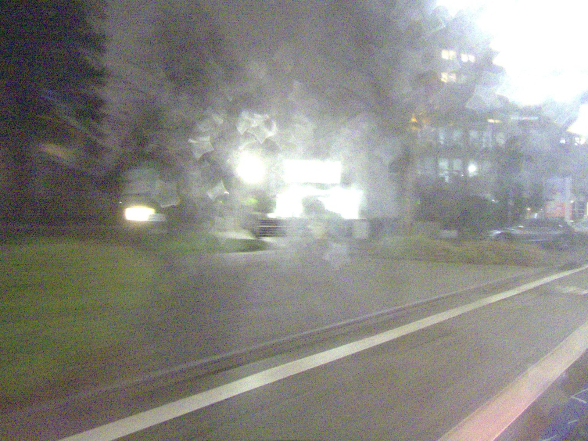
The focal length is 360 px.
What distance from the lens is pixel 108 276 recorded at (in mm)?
5159

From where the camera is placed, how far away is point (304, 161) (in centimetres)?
4726

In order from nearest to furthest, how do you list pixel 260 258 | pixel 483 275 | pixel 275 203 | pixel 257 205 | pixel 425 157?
pixel 483 275, pixel 260 258, pixel 257 205, pixel 425 157, pixel 275 203

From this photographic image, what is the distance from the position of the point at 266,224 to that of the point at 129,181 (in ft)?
39.2

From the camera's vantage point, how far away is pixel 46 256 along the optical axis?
4601 mm

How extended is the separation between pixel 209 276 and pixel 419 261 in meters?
6.58

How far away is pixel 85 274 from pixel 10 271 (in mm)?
766

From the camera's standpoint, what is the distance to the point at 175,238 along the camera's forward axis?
54.4ft

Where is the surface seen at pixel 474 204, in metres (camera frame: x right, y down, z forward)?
(13.26, -1.14, 26.98)

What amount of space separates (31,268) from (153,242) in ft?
31.3

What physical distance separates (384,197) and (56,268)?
34034mm

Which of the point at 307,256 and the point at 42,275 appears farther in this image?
the point at 307,256

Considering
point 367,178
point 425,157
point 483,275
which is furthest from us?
point 425,157

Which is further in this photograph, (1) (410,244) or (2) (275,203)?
(2) (275,203)

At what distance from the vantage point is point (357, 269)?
9781 mm

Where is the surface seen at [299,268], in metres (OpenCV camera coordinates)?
(0.14, 1.19, 9.53)

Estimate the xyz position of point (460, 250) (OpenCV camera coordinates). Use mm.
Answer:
(5525, 968, 12157)

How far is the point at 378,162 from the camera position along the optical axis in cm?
3592

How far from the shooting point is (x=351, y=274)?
8.98 m

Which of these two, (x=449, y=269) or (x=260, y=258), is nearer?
(x=449, y=269)

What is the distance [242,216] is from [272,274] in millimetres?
20420

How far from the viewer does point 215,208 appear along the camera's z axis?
34274 millimetres

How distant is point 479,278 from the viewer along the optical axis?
8995mm
